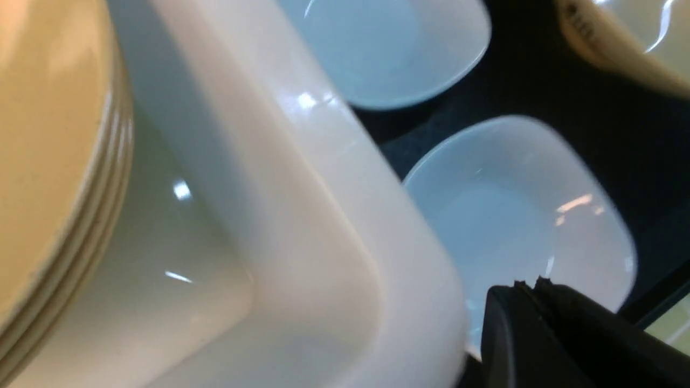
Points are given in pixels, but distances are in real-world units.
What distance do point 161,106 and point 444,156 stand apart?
14.7 cm

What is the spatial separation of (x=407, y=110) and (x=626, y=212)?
15.7cm

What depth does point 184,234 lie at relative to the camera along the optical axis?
9.66 inches

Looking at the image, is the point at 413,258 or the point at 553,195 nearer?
the point at 413,258

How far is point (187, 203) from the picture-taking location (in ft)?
0.815

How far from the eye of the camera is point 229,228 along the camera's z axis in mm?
225

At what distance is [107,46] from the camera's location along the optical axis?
142mm

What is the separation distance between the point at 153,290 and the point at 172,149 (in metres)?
0.069

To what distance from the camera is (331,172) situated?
12.2 cm

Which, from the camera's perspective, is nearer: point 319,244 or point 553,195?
point 319,244

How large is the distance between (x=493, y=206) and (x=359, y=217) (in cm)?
18.8

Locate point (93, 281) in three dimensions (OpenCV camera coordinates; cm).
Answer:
(-12.0, 3.9, 23.2)

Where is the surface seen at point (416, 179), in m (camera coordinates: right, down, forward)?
(0.037, -0.011, 0.259)

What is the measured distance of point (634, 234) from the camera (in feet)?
1.024

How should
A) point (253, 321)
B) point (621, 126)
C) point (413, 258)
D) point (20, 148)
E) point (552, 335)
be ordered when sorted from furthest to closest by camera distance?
point (621, 126)
point (253, 321)
point (20, 148)
point (413, 258)
point (552, 335)

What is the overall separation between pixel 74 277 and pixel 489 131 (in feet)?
0.713

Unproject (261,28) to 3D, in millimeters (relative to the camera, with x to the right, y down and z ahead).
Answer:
(-23, -46, 131)

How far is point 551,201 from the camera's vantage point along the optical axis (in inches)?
11.42

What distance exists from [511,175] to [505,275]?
0.060 m

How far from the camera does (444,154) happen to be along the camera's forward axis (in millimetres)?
268

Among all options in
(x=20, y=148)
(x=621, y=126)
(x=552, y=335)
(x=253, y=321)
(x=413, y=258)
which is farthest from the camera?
(x=621, y=126)

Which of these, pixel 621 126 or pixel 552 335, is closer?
pixel 552 335

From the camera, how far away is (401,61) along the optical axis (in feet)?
0.986
